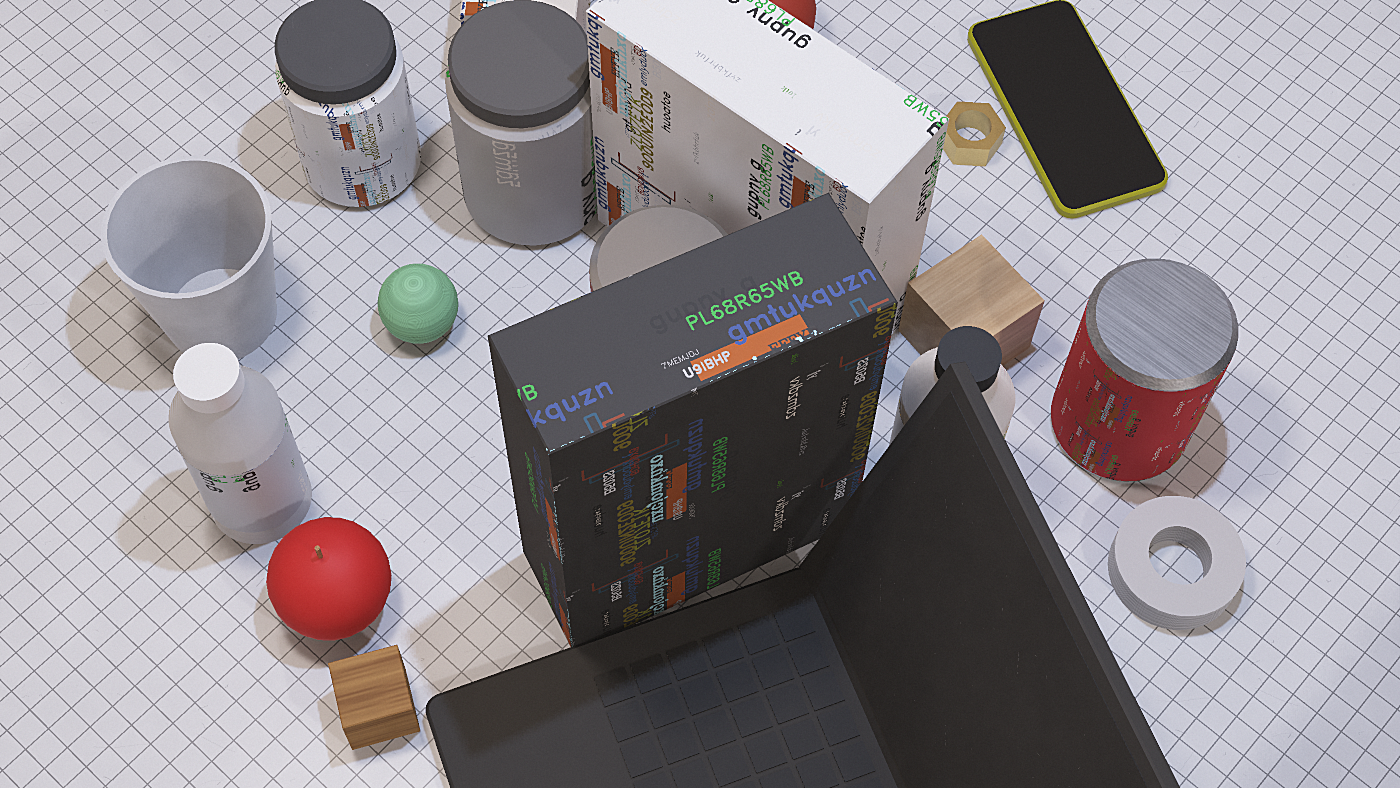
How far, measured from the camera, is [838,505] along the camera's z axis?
1.003m

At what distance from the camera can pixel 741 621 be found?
0.998 m

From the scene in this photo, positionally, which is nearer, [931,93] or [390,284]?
[390,284]

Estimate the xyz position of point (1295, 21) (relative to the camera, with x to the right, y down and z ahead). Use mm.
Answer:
(354, -222, 1192)

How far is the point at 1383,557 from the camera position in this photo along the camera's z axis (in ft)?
3.383

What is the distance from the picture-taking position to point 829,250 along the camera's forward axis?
2.776ft

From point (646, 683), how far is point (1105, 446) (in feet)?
0.859

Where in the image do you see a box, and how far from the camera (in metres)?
[756,124], 0.926 metres

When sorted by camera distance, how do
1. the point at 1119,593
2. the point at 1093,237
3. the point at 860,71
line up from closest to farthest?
the point at 860,71 < the point at 1119,593 < the point at 1093,237

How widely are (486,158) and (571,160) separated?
1.75 inches

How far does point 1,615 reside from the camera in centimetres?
100.7

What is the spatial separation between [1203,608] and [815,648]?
0.194 metres

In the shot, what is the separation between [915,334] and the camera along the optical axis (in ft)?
3.522

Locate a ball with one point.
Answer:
(417, 303)

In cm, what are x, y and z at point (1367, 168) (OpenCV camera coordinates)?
(38.1, -12.9, 114.3)

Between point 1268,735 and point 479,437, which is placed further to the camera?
point 479,437

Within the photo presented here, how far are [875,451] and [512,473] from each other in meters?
0.217

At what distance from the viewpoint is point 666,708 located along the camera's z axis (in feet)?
3.199

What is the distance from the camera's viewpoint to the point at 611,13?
955 mm
